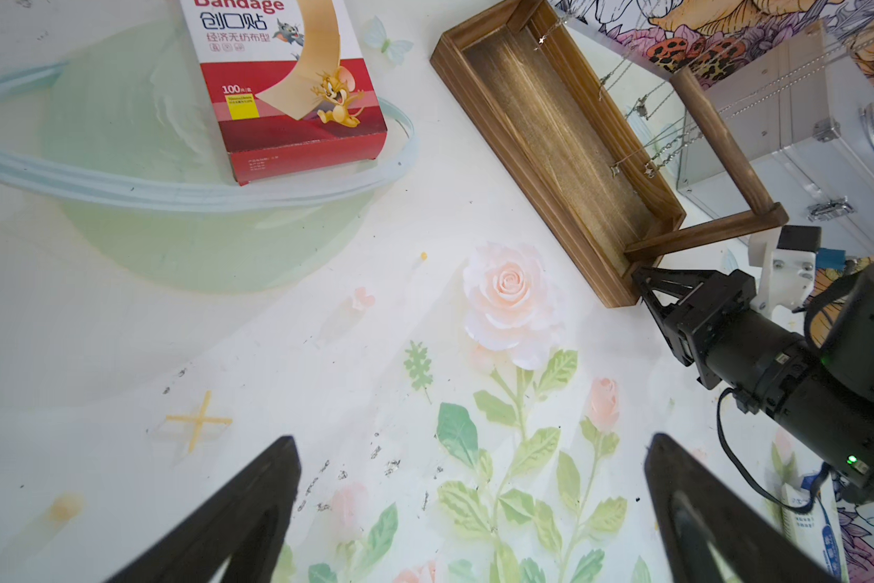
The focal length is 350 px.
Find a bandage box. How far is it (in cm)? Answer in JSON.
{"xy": [275, 44], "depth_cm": 23.8}
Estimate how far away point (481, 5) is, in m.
0.393
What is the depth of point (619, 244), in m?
0.411
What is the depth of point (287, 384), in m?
0.241
